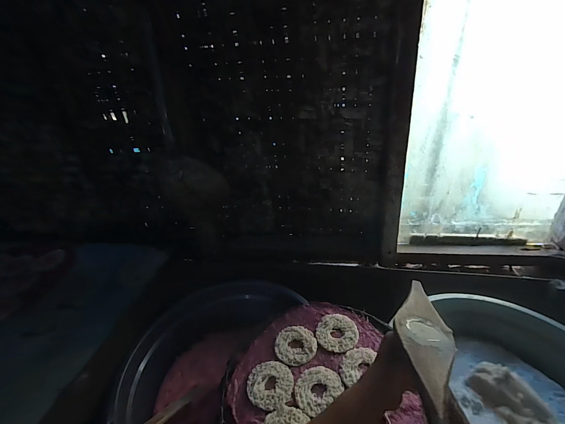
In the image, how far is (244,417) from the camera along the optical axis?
0.44m

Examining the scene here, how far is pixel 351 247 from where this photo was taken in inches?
36.05

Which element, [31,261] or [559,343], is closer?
[559,343]

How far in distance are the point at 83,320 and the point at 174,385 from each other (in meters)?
0.26

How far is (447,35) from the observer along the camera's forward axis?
5.142ft

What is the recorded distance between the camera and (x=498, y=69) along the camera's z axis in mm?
1532

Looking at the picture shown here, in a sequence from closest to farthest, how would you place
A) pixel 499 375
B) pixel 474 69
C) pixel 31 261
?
1. pixel 499 375
2. pixel 31 261
3. pixel 474 69

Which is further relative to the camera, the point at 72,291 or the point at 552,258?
the point at 552,258

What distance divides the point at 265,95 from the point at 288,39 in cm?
13.7

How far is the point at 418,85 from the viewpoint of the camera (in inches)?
70.63

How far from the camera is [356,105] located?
2.284 ft

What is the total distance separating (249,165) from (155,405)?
0.62 meters

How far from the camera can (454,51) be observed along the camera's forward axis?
1.58 metres

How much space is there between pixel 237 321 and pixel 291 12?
0.73 metres

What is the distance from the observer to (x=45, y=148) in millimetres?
853

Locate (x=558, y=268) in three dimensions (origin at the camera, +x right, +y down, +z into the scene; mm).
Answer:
(754, 156, 759)

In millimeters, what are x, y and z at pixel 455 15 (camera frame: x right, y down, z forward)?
(924, -1048, 1480)

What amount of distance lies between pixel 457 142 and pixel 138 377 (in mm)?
2178

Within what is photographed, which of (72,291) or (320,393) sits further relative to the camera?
(72,291)

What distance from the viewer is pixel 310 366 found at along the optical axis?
0.51m

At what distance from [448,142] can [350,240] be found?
1.51 m

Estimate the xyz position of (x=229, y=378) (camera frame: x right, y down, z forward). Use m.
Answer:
(-0.095, 0.295, 0.493)

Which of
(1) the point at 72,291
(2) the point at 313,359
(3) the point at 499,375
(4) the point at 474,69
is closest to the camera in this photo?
(3) the point at 499,375
